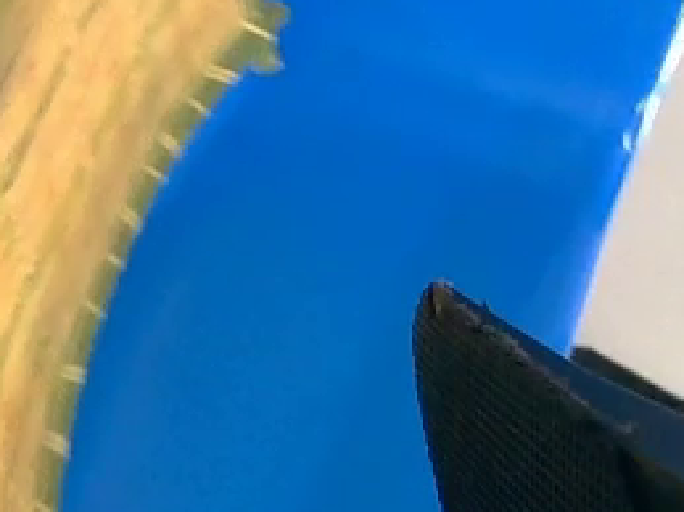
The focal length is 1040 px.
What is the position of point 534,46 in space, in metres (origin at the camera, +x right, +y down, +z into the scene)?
(0.063, -0.070, 0.359)

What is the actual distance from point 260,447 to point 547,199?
0.144 metres

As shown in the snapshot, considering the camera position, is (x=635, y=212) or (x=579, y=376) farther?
(x=635, y=212)

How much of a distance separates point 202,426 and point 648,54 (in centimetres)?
19.0

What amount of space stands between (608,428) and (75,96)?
159 millimetres

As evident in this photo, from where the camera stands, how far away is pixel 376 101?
37.4cm

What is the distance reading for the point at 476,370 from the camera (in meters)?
0.123

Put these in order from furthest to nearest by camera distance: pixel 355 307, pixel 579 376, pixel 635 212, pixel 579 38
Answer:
pixel 635 212 → pixel 579 38 → pixel 355 307 → pixel 579 376

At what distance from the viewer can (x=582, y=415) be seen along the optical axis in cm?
9.9

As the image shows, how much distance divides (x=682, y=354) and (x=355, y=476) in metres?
0.635

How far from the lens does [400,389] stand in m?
0.304

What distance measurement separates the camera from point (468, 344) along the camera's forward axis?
125 mm

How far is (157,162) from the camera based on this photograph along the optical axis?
0.951 ft

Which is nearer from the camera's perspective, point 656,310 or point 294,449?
point 294,449

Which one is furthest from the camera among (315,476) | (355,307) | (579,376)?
(355,307)

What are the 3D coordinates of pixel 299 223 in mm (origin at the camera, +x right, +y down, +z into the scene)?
(-14, -11, 337)

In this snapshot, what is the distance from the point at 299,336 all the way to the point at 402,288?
4.0 centimetres

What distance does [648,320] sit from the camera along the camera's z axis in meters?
0.854

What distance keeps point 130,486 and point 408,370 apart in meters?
0.089

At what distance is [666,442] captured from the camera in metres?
0.094

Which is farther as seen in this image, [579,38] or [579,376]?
[579,38]

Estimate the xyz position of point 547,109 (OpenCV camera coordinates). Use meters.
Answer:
(0.069, -0.051, 0.370)

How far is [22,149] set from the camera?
19.7 centimetres
